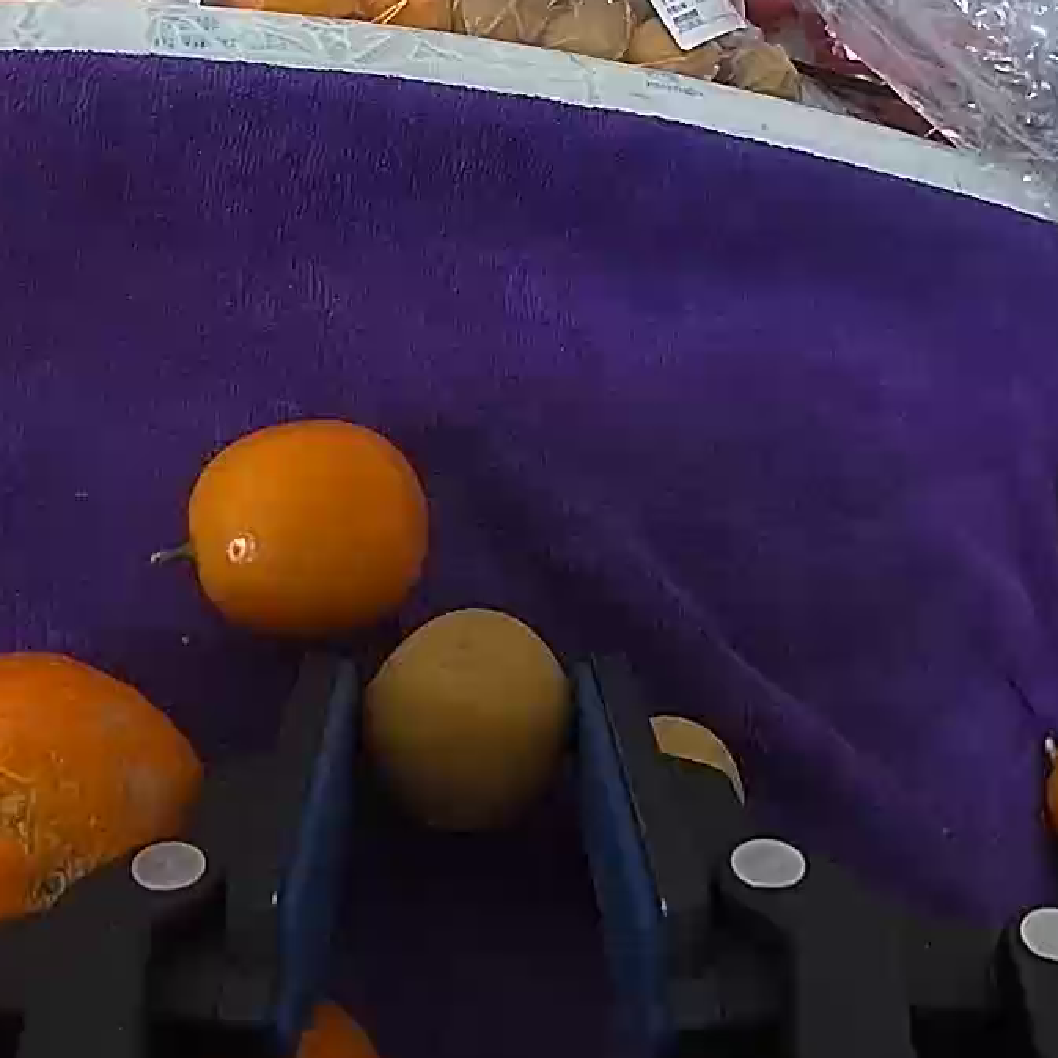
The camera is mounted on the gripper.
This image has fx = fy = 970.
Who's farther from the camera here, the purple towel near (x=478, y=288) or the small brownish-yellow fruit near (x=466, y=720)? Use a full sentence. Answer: Of the purple towel near (x=478, y=288) and the small brownish-yellow fruit near (x=466, y=720), the one with the larger depth is the purple towel.
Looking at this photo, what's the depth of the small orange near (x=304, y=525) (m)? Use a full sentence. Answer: Measured from the camera, the small orange near (x=304, y=525) is 0.124 meters away.
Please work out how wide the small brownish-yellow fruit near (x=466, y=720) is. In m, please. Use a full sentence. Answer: The span of the small brownish-yellow fruit near (x=466, y=720) from edge to edge is 0.027 meters.
